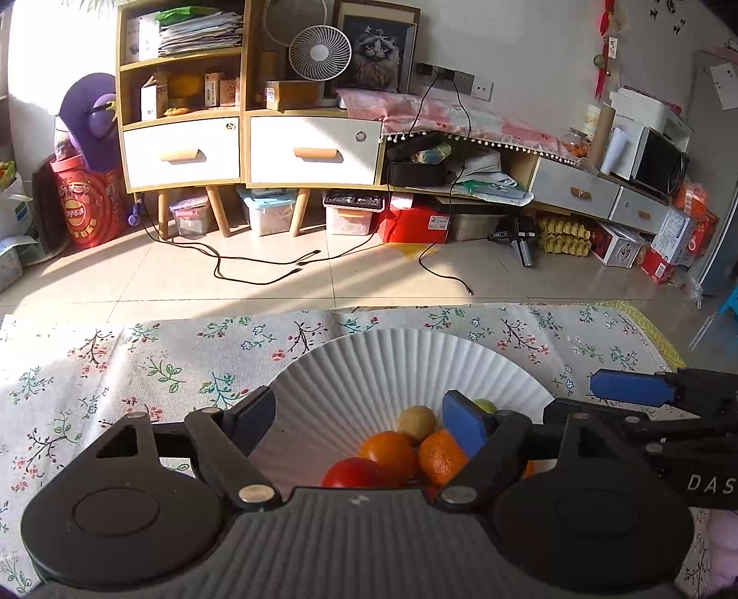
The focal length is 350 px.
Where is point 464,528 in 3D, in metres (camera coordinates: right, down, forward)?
(0.019, 0.038, 0.050)

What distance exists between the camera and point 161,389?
216 mm

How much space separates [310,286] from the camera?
34.04 inches

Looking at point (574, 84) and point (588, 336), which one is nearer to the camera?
point (588, 336)

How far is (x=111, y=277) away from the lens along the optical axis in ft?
2.64

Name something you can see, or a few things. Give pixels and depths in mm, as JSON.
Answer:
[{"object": "white ribbed plate", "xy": [392, 360], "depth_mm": 227}]

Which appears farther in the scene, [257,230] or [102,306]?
[257,230]

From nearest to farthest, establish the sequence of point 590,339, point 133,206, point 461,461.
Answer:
point 461,461 < point 590,339 < point 133,206

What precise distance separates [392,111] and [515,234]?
1.901 ft

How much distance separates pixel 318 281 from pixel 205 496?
0.84m

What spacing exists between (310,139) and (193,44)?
1.411 ft

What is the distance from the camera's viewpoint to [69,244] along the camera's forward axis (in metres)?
0.89

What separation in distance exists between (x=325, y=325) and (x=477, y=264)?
0.88 meters

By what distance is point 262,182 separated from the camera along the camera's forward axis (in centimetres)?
88.5

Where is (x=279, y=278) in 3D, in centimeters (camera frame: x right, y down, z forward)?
(-20.6, -9.6, 87.7)

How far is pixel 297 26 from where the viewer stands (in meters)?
0.74

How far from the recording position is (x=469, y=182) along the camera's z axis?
0.96 metres

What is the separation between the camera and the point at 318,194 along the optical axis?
1003 millimetres
